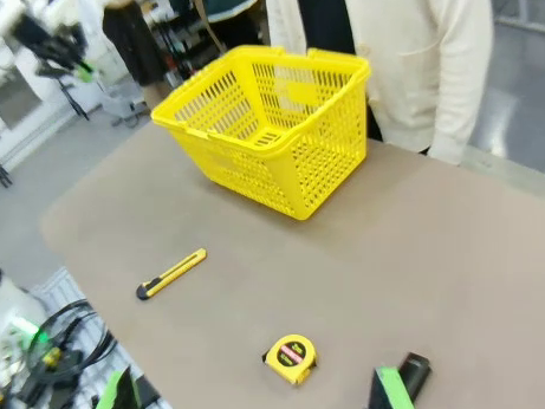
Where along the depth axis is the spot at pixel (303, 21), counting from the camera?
Looking through the camera, the spot at pixel (303, 21) is about 81.0 cm away.
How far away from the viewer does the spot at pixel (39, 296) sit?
From the viewpoint of this photo, the spot at pixel (39, 296) is 104.0 cm away.
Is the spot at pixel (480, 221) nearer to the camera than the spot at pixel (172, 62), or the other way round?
Comparing how far the spot at pixel (172, 62) and the spot at pixel (480, 221) are from the camera, the nearer is the spot at pixel (480, 221).
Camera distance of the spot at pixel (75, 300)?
The spot at pixel (75, 300) lies at roughly 98.7 cm from the camera.
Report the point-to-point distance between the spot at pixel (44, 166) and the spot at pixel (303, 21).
Taking depth into account, the spot at pixel (44, 166) and the spot at pixel (303, 21) are 353.7 cm apart.
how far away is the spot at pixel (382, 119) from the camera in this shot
The distance between the lens and the spot at pixel (382, 119) is 83.5 cm.
